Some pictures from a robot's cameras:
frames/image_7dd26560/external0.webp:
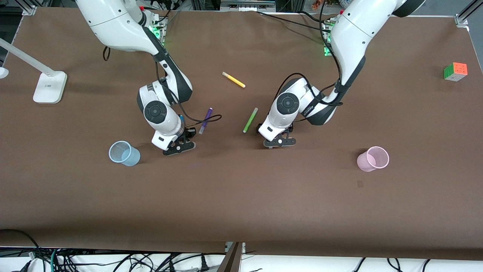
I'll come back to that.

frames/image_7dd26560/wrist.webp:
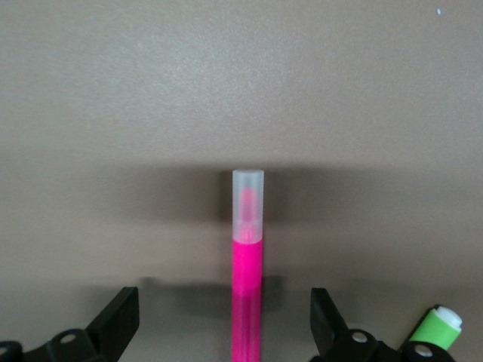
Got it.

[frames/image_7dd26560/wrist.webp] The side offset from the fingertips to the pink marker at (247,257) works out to 1.2cm to the right.
